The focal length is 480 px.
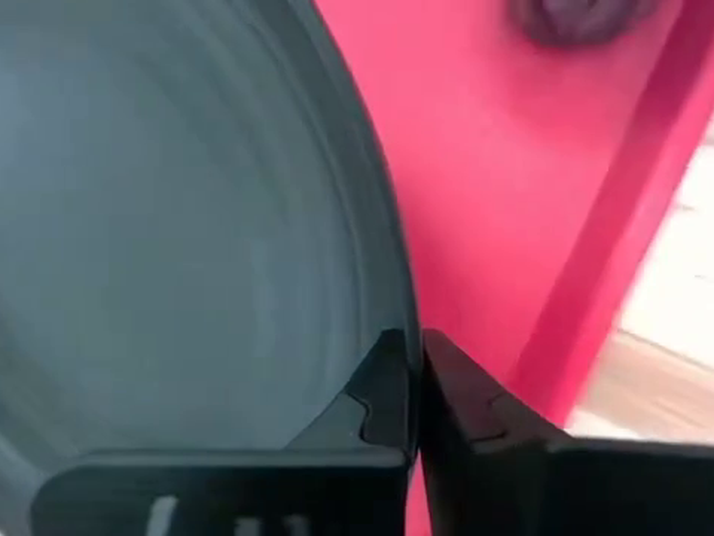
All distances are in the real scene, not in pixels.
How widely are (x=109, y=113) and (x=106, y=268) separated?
0.156 ft

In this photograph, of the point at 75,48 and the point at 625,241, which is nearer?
the point at 75,48

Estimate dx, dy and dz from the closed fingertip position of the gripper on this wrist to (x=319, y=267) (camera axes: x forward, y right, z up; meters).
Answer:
(0.014, -0.019, 0.020)

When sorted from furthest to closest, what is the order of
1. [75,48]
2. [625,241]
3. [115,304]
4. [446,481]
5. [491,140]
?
[491,140], [625,241], [115,304], [75,48], [446,481]

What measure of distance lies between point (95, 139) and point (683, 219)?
207mm

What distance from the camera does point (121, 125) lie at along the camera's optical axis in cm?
13.6

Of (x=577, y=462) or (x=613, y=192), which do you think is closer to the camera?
(x=577, y=462)

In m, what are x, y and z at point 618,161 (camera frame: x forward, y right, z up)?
(0.192, 0.103, 0.042)

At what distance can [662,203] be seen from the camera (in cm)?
17.8

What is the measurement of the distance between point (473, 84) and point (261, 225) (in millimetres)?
137

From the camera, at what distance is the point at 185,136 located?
130 mm

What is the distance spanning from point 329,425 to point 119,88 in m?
0.115

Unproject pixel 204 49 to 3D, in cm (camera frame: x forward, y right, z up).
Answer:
(11.6, -3.7, 5.2)

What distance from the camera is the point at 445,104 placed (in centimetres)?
22.1

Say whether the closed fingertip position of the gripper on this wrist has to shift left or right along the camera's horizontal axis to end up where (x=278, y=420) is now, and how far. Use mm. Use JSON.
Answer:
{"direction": "left", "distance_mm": 32}

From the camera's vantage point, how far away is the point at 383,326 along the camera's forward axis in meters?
0.115

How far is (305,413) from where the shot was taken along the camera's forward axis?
135mm

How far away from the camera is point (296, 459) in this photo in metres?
0.035

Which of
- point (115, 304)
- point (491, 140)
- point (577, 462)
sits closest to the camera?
point (577, 462)

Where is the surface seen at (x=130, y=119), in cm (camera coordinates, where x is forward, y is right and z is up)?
(13.4, -6.3, 4.1)

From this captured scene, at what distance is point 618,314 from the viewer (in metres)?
0.187

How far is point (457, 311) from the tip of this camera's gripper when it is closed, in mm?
110

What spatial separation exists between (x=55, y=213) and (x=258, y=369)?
0.083 m

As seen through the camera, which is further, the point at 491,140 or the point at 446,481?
the point at 491,140

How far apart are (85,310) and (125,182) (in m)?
0.048

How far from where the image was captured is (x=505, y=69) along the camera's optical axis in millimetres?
212

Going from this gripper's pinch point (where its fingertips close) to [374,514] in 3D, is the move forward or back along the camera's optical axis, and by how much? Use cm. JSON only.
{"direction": "back", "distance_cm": 7.4}
